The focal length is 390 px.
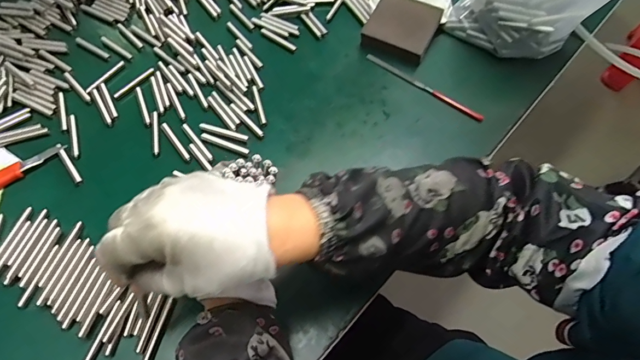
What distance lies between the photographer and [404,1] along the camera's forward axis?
1.649 ft

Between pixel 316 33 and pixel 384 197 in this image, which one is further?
pixel 316 33

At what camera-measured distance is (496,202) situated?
268 mm

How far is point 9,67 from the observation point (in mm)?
455

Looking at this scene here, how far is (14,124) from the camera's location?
1.380ft

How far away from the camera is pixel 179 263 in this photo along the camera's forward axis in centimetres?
21.6

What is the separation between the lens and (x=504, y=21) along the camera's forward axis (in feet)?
1.557

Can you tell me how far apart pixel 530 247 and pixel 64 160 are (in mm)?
436

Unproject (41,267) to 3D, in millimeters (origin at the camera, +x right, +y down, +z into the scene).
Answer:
(-252, 79, 338)

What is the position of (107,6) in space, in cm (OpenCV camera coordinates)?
(-29.8, -24.3, 53.0)

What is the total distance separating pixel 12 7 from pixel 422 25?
55.0cm

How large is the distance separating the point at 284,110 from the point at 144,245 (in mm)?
278

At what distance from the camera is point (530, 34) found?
47.2 cm

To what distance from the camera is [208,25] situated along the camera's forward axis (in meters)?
0.520

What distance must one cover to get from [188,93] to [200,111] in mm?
31

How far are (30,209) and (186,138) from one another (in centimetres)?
16.7

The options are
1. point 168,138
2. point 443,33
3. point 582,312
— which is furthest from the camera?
point 443,33

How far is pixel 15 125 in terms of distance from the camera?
1.375 feet

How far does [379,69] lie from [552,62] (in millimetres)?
230

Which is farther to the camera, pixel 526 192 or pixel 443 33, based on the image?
pixel 443 33

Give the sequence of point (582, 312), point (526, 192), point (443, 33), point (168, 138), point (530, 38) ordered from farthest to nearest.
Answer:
point (443, 33)
point (530, 38)
point (168, 138)
point (526, 192)
point (582, 312)

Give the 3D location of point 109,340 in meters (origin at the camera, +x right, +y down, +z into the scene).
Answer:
(-0.175, 0.133, 0.312)

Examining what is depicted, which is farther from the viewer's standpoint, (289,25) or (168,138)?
(289,25)
